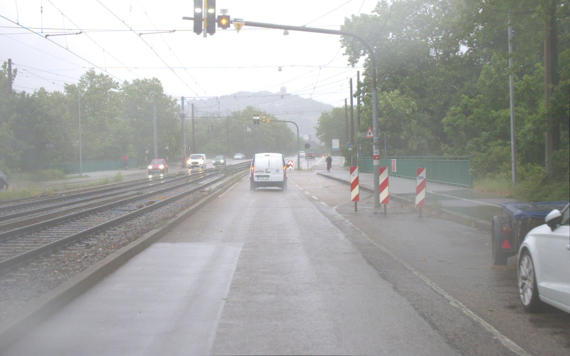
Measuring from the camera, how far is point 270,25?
102ft

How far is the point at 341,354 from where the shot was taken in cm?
782

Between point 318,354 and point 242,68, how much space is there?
79.0 feet

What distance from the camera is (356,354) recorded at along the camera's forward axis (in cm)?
785

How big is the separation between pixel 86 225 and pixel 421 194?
30.0 feet

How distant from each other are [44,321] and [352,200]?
815 inches

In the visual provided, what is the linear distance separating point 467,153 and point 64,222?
28.0 m

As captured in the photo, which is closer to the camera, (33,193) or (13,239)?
(13,239)

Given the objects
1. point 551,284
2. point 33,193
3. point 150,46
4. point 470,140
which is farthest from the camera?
point 470,140

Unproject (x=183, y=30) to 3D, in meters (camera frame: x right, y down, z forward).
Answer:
(-3.05, -4.36, 31.06)

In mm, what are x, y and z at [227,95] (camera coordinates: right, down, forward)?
(-1713, -2422, 31471)

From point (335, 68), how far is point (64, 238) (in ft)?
36.4

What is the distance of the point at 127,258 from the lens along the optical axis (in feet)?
46.6

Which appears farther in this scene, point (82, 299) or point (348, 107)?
point (348, 107)

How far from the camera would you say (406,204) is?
104ft

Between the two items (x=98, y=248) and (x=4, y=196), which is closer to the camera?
(x=98, y=248)

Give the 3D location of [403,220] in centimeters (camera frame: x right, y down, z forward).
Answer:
(285, 109, 2409)

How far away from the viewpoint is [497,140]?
4542 centimetres

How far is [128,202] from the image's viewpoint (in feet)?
110

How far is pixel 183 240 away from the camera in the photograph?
18147 mm

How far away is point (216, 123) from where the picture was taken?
31469 mm

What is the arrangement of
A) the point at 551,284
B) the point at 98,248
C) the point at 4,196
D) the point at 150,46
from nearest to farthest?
the point at 551,284
the point at 98,248
the point at 150,46
the point at 4,196

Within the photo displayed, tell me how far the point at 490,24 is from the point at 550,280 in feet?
72.2
